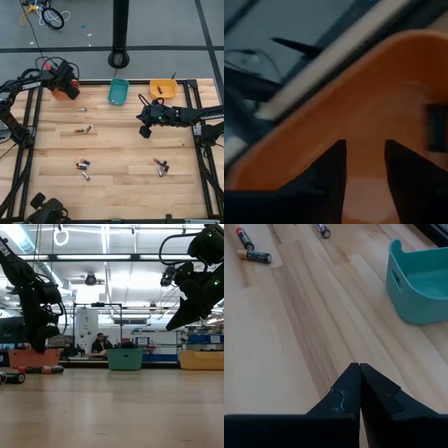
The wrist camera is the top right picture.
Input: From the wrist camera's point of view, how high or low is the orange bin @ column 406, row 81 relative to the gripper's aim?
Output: 2.9 centimetres up.
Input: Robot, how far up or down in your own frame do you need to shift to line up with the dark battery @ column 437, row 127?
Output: 0.2 centimetres up.
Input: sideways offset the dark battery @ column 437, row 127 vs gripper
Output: 5.0 centimetres to the right.
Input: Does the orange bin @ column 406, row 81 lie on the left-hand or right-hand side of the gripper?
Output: Right.
